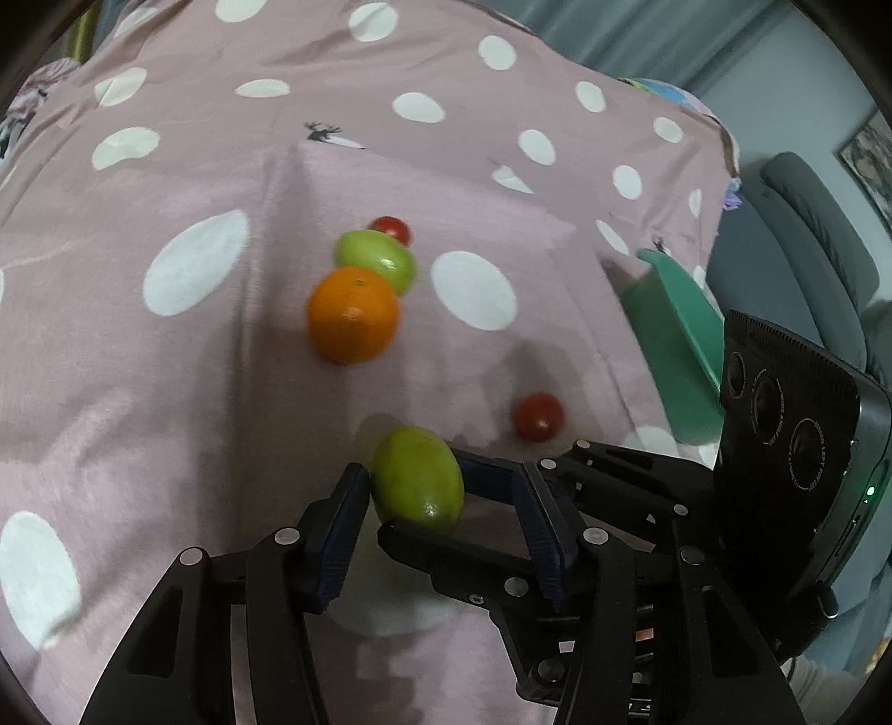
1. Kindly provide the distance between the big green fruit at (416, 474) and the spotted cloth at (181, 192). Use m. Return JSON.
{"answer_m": 0.226}
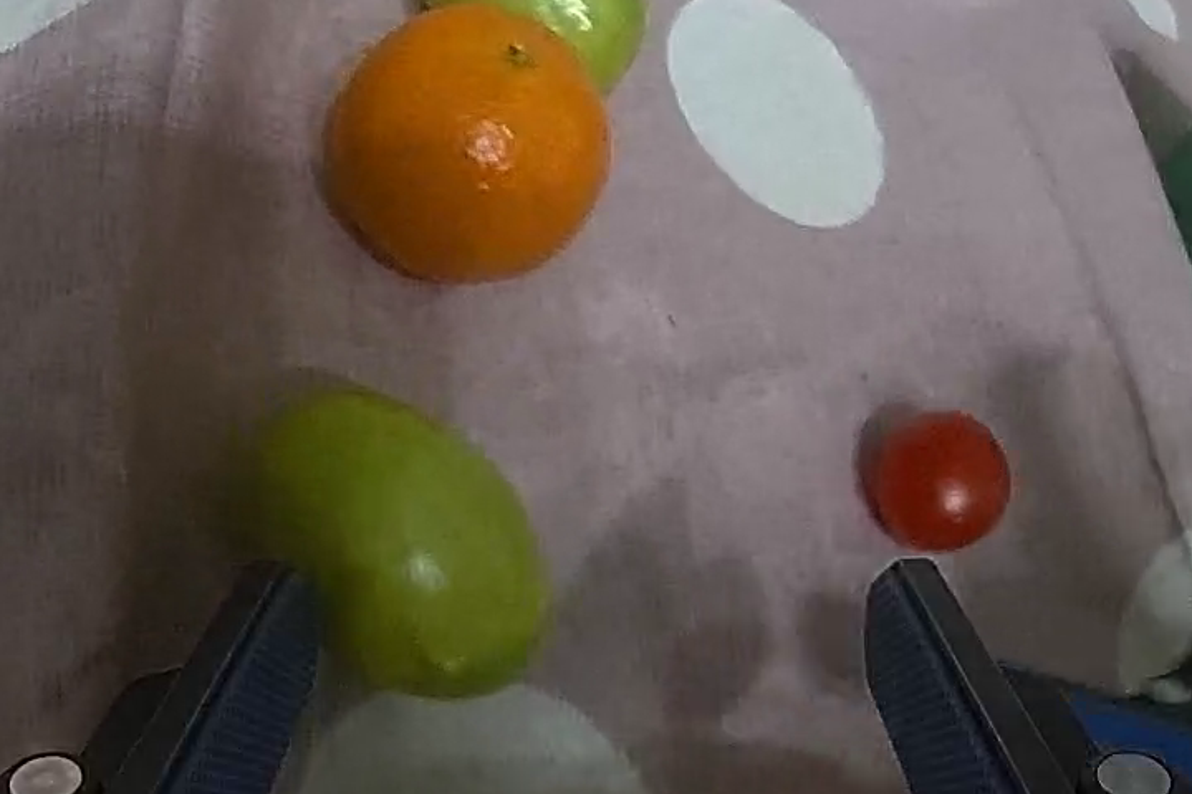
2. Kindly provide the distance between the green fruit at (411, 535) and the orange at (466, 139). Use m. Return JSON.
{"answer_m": 0.058}
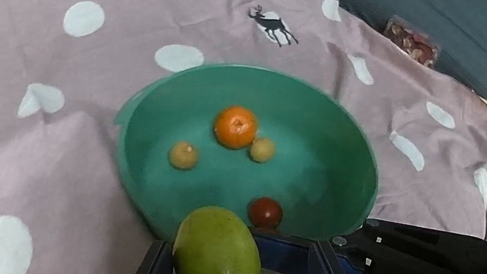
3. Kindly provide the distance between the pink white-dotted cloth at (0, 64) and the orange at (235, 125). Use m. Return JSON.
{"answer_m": 0.364}
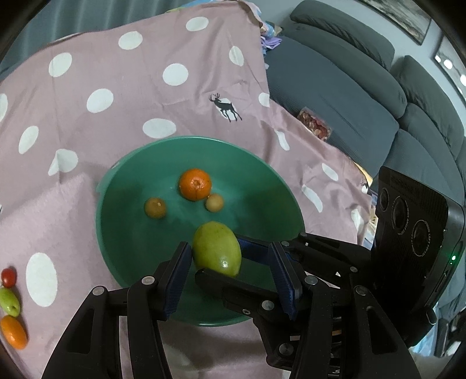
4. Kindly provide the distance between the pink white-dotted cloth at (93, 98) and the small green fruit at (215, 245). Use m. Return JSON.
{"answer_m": 0.437}
